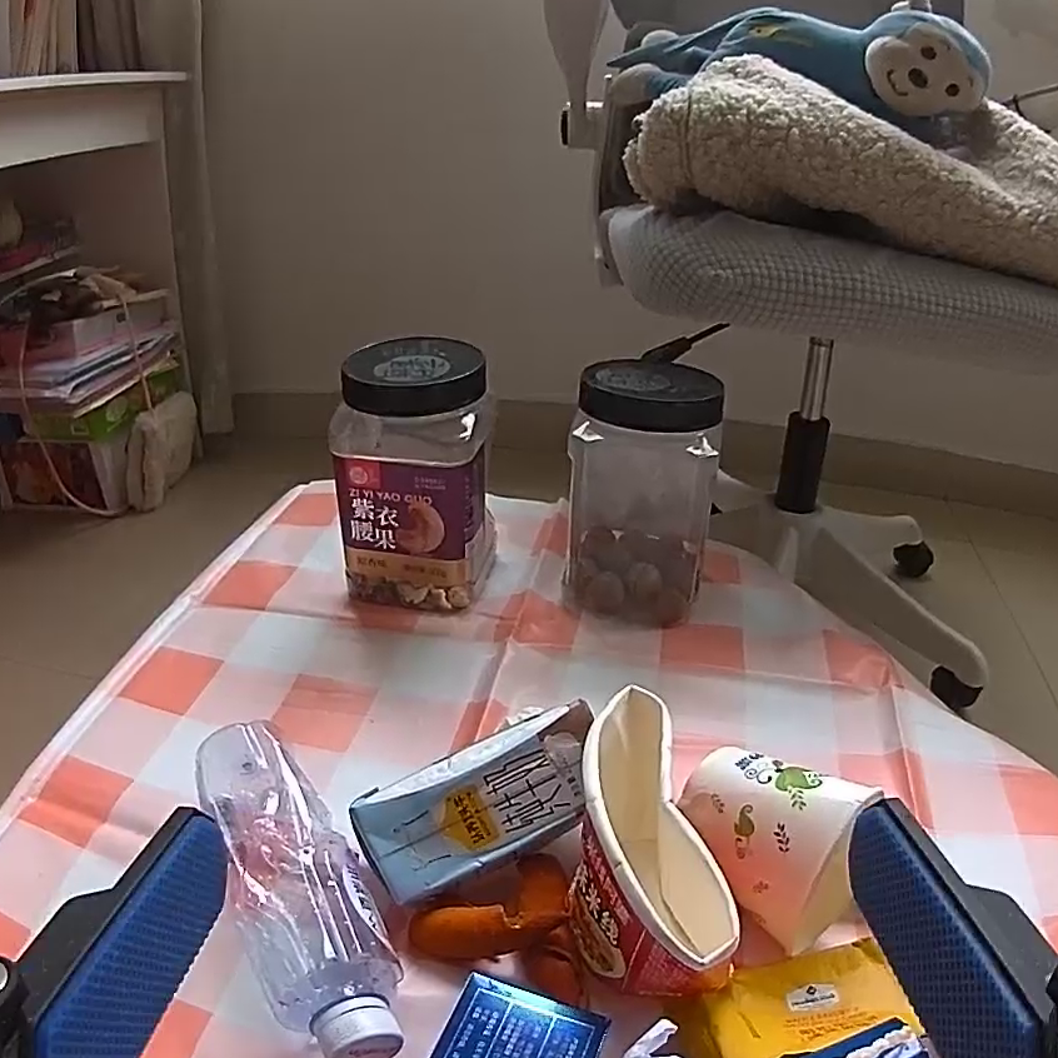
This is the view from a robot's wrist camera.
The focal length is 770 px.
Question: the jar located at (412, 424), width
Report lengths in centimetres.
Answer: About 9.6 centimetres.

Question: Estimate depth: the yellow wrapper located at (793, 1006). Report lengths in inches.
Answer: About 11.1 inches.

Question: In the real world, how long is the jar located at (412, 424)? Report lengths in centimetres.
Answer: About 18.3 centimetres.

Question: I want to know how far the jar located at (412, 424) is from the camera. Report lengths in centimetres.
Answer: About 45.1 centimetres.

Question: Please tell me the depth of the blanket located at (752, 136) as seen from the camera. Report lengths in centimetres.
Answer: About 46.8 centimetres.

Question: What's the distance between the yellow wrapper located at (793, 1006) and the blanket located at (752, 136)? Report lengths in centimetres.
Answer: About 54.0 centimetres.

